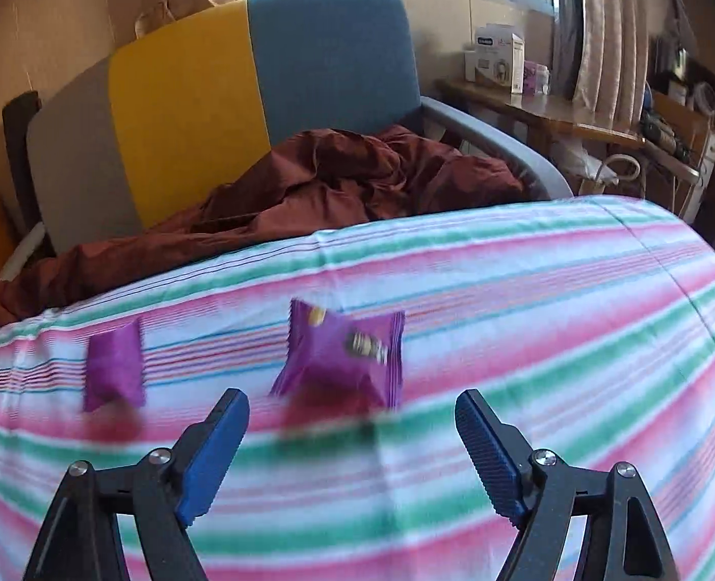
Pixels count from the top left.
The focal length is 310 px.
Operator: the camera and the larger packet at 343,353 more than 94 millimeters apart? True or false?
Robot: true
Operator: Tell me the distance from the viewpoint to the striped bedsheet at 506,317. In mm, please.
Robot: 182 millimeters
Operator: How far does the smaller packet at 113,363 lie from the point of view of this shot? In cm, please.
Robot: 13.8 centimeters
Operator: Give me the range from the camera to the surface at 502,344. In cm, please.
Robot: 16.9 centimeters
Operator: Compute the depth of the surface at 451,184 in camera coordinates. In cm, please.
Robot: 39.6 centimeters
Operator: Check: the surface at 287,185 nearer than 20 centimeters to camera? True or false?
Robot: false
